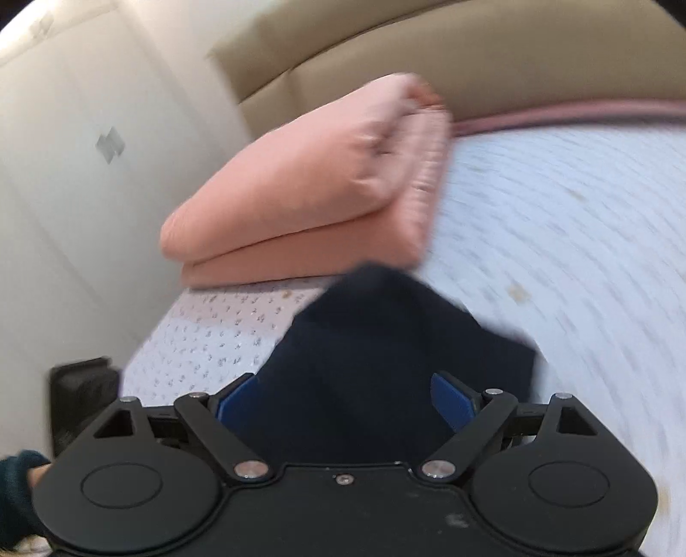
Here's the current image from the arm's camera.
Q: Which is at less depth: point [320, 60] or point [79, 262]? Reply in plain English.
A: When point [320, 60] and point [79, 262] are compared by distance to the camera, the closer is point [320, 60].
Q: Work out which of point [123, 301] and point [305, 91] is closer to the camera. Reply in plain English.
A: Point [123, 301] and point [305, 91] differ in depth, and the closer of them is point [305, 91].
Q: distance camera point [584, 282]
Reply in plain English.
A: Looking through the camera, point [584, 282] is about 254 mm away.
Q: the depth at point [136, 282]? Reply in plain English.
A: Relative to the camera, point [136, 282] sits at a depth of 1193 mm.
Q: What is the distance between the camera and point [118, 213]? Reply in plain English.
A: Point [118, 213] sits 1104 mm from the camera.
